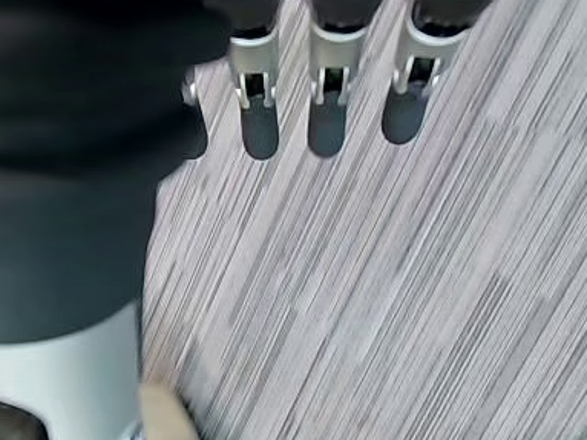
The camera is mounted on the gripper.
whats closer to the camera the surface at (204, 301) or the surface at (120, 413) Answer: surface at (120, 413)
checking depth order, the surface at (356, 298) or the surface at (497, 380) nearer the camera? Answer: surface at (497, 380)
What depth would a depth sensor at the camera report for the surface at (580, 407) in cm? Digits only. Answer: 57.6
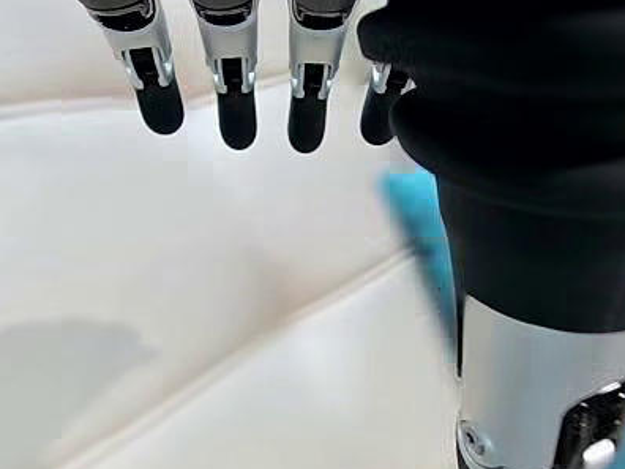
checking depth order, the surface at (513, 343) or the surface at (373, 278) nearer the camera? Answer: surface at (513, 343)
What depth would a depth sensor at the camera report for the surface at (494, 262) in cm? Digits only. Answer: 6.6
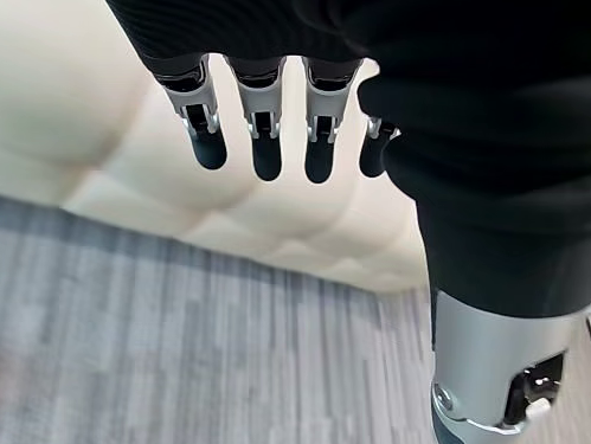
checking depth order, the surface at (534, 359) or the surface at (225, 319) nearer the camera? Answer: surface at (534, 359)
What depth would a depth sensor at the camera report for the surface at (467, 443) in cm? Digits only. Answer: 7.5
